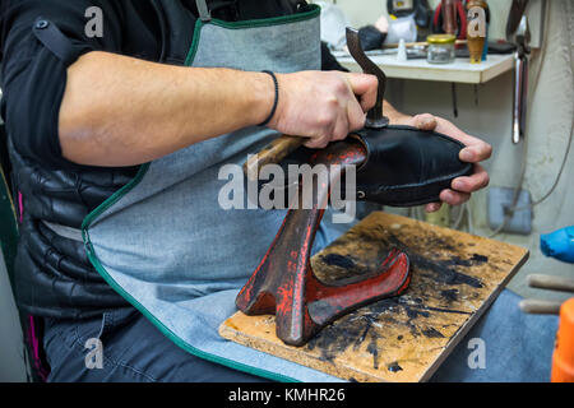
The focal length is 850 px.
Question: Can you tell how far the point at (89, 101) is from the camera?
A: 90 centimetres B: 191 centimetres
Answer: A

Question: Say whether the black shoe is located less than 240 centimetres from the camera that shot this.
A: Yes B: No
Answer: A

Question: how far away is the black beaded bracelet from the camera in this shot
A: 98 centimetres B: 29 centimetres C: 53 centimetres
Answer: A

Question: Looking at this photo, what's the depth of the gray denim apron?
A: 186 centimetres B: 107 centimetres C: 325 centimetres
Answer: B

